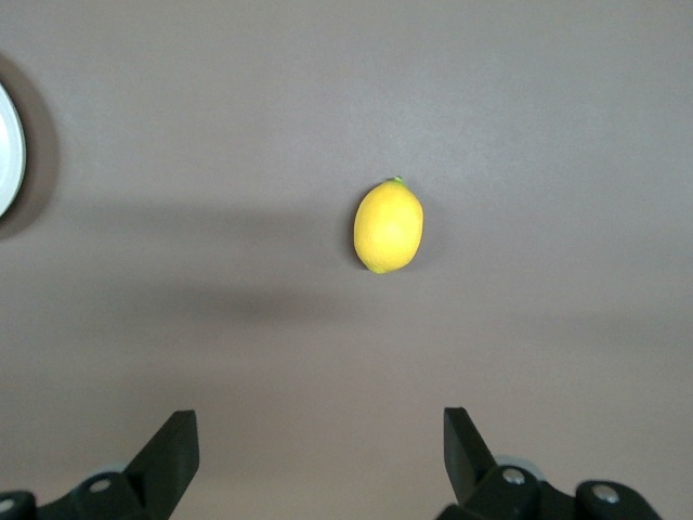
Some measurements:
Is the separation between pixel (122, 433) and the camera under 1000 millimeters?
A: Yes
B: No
A: Yes
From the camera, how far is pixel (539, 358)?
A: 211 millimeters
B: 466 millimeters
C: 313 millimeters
B: 466 millimeters
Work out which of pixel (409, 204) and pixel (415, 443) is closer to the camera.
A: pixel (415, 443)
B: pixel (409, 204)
B: pixel (409, 204)
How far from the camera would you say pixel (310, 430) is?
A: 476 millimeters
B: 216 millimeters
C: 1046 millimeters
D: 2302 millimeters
A: 476 millimeters
